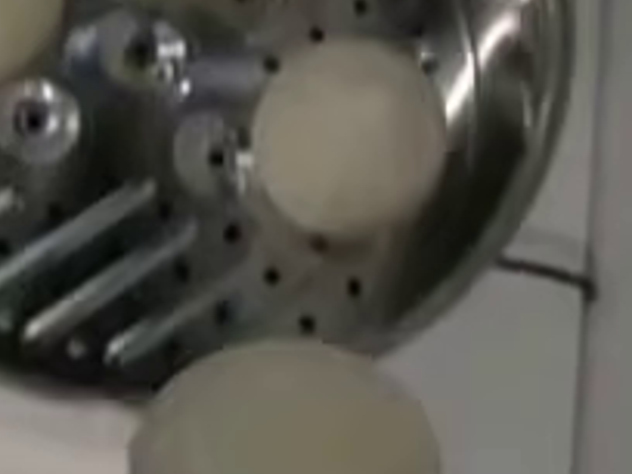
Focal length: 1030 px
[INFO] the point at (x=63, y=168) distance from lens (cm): 38.7
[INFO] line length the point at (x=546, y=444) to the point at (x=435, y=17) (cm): 24.4
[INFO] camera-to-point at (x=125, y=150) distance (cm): 39.6
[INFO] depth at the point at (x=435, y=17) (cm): 44.4
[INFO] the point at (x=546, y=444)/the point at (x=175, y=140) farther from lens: point at (x=546, y=444)
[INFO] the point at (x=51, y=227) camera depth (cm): 38.1
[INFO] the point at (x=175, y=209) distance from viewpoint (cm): 39.6
